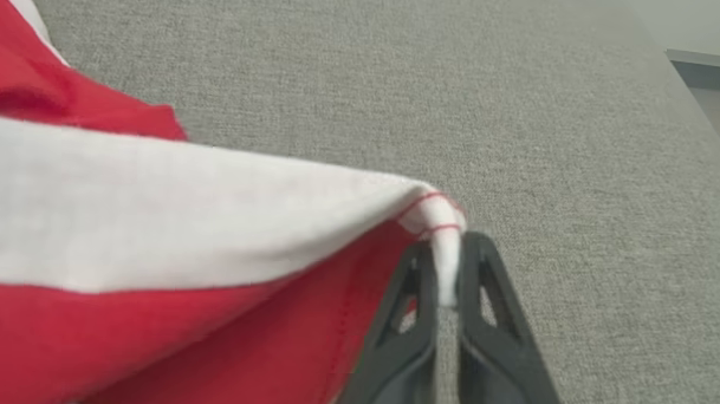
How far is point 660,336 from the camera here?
176mm

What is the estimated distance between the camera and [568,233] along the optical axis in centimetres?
19.8

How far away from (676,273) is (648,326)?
0.029 meters

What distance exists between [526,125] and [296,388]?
15.0cm

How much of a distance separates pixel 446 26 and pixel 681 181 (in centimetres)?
12.6

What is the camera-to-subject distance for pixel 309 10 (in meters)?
0.261

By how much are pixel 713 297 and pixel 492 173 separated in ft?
0.292

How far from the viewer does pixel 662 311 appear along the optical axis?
182 millimetres

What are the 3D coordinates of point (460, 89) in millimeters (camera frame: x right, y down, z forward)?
(42, -47, 241)

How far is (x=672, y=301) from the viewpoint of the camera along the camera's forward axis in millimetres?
185

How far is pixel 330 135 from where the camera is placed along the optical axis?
0.211m

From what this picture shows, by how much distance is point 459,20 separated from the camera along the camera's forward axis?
0.278 metres

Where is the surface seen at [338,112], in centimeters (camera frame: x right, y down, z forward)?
(-0.8, -3.3, 22.0)

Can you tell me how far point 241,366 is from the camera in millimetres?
128

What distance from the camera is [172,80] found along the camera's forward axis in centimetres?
21.8

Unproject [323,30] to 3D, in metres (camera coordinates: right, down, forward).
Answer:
(-0.015, -0.073, 0.253)

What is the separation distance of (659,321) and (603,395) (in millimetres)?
36
